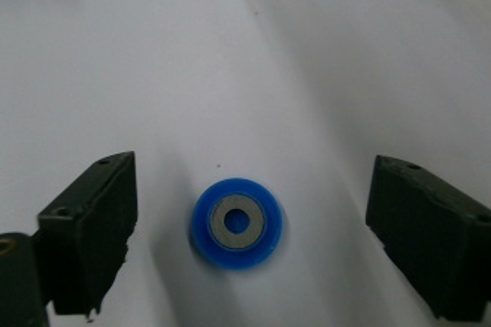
Q1. Tell me the width of the blue disc in the real world.
Options: 0.8 cm | 1.5 cm | 2.9 cm
A1. 2.9 cm

Q2. How far is the blue disc from me, looking through this camera?
Options: 20.9 cm | 2.4 cm | 4.9 cm | 10.1 cm
A2. 10.1 cm

